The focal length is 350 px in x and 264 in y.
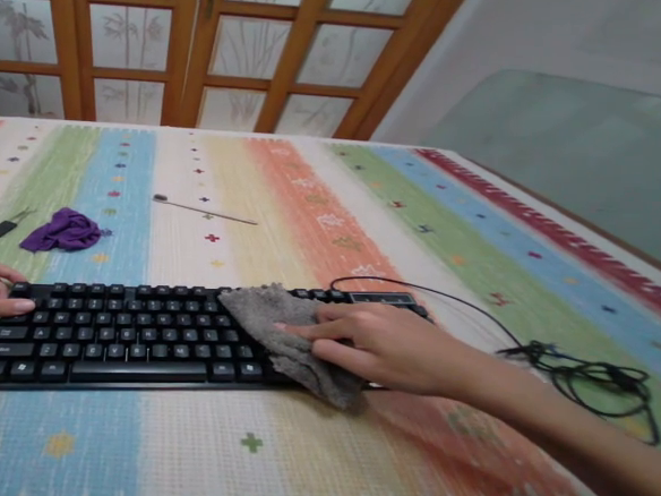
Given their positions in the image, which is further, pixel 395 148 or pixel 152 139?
pixel 395 148

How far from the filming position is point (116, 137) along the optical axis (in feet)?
2.089

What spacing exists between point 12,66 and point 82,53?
39.2 centimetres

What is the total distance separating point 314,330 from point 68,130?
0.718 m

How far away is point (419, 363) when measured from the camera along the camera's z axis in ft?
0.997

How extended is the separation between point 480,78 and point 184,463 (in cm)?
235.1

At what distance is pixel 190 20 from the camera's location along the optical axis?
5.084 feet

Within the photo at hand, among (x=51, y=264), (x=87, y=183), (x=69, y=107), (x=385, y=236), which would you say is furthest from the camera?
(x=69, y=107)

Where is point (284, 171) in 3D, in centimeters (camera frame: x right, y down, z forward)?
(-8.1, -19.8, 71.7)

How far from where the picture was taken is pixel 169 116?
1975 millimetres

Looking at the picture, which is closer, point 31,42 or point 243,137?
point 243,137

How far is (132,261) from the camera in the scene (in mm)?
380

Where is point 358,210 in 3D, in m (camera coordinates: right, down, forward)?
(0.041, -0.084, 0.672)

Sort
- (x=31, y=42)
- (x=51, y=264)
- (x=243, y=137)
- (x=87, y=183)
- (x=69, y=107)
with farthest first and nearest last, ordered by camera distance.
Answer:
1. (x=69, y=107)
2. (x=31, y=42)
3. (x=243, y=137)
4. (x=87, y=183)
5. (x=51, y=264)

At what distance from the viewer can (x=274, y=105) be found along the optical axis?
2162mm

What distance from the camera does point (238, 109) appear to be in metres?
2.129

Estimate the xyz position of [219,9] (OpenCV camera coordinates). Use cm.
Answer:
(-46.3, -151.4, 155.8)

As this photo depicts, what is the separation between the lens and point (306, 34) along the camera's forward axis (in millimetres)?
1828

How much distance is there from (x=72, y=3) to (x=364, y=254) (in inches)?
78.43

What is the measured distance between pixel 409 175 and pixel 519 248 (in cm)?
27.2

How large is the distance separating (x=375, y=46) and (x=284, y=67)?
1.514 ft

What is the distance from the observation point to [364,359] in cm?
30.8

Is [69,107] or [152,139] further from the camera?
[69,107]
